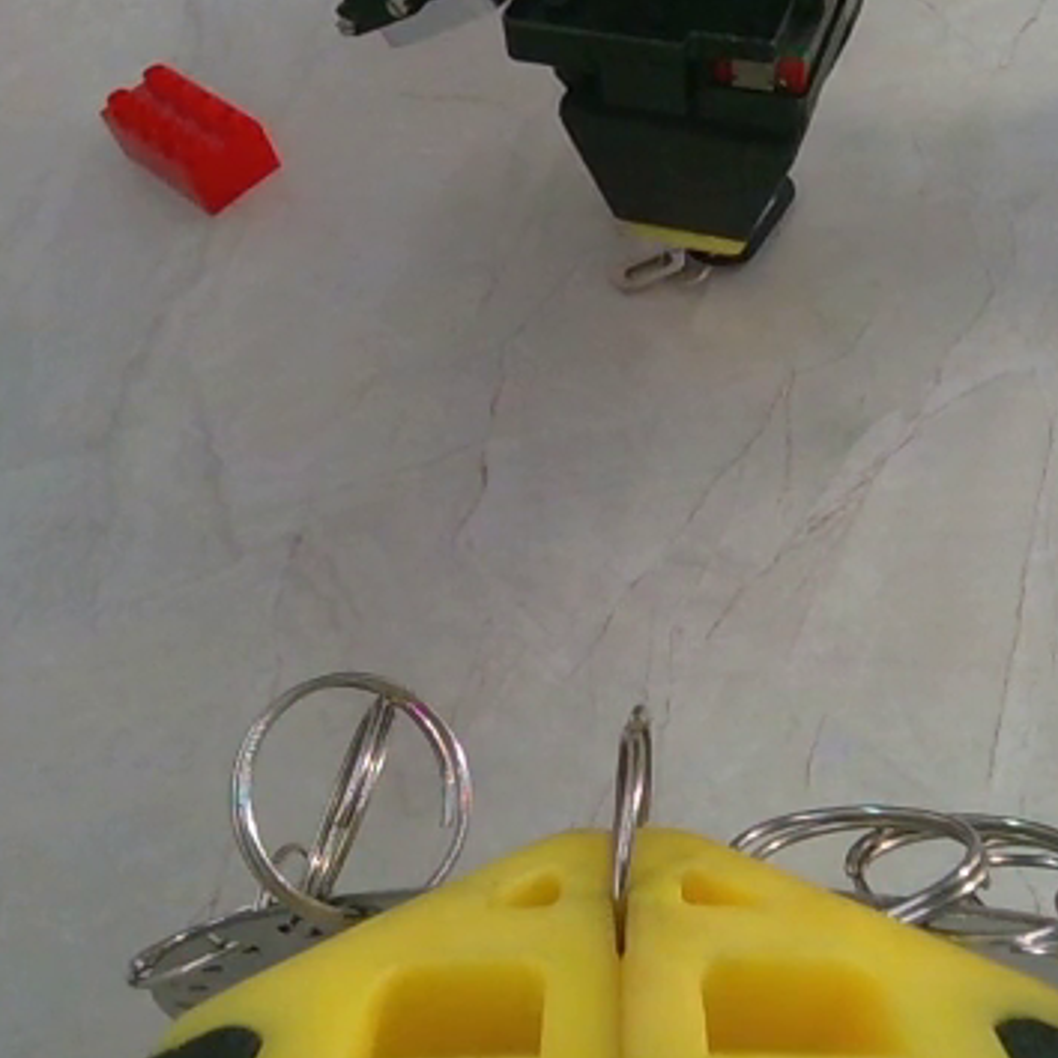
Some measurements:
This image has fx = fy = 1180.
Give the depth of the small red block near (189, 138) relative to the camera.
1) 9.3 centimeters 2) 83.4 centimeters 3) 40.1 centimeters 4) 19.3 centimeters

3)

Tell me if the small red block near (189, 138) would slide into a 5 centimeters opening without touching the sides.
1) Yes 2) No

1)

